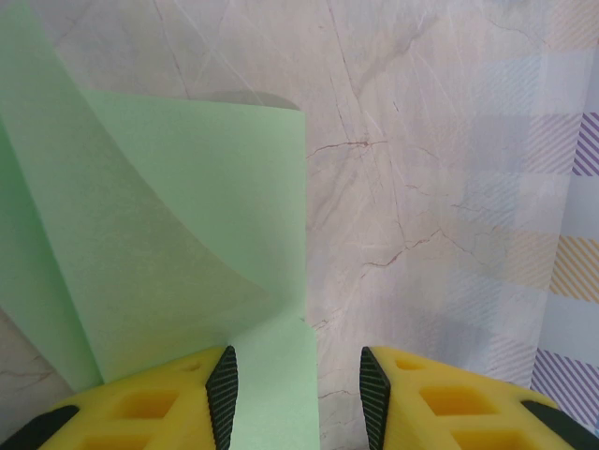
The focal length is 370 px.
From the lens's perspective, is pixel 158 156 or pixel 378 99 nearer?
pixel 158 156

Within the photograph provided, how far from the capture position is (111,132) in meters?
0.07

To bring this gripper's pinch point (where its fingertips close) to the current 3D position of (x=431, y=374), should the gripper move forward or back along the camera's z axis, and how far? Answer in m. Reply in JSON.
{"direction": "back", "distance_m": 0.020}

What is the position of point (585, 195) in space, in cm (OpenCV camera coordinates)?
(40.8, -4.3, 51.0)

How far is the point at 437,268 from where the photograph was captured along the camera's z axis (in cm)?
19.3

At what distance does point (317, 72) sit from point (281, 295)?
6.5cm

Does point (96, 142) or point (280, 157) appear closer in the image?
point (96, 142)

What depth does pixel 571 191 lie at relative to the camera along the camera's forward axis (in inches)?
20.44

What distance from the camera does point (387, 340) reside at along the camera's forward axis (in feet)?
0.54

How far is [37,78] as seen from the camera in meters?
0.06

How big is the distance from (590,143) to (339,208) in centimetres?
56.0

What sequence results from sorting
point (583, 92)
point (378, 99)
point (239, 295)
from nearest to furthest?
point (239, 295) < point (378, 99) < point (583, 92)

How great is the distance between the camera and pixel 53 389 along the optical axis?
0.07 m

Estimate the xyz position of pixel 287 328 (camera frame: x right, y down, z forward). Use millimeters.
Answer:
(-2, 31, 113)

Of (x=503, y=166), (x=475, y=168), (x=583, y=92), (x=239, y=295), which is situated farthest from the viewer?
(x=583, y=92)

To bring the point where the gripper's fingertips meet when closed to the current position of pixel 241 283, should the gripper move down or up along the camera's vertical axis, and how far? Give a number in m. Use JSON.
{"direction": "up", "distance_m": 0.020}

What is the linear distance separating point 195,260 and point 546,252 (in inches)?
18.73

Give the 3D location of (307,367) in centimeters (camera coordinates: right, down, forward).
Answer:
(0.4, 4.8, 12.4)

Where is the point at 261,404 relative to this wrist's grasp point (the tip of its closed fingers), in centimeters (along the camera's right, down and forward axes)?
(-1.1, 1.8, 1.7)

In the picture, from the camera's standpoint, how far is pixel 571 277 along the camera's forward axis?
52.2 centimetres

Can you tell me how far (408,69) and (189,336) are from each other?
0.12 metres

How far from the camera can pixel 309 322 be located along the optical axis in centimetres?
12.0

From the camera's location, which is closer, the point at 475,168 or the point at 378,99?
the point at 378,99

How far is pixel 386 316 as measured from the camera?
0.522ft

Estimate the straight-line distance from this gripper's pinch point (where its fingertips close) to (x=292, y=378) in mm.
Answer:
30

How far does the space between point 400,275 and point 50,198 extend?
0.14 m

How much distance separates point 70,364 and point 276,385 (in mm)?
62
